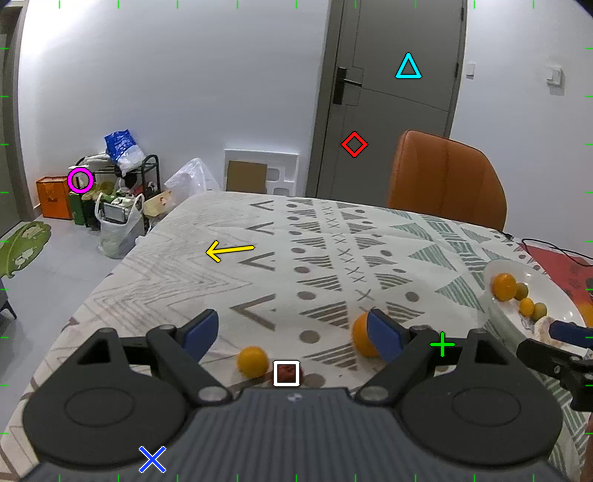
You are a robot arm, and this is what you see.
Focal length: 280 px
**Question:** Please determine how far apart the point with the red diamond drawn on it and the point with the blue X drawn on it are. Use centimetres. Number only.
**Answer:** 172.7

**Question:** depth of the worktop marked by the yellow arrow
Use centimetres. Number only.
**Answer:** 33.1

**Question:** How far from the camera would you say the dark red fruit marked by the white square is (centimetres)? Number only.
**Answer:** 18.7

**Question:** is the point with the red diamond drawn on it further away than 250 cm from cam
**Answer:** No.

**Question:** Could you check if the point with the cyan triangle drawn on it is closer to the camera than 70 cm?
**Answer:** No.

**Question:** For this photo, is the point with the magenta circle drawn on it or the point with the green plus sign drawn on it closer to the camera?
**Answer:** point with the green plus sign drawn on it

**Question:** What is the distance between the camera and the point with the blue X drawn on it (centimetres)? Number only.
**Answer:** 3.5

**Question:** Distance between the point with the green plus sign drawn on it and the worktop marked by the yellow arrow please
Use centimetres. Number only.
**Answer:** 29.5

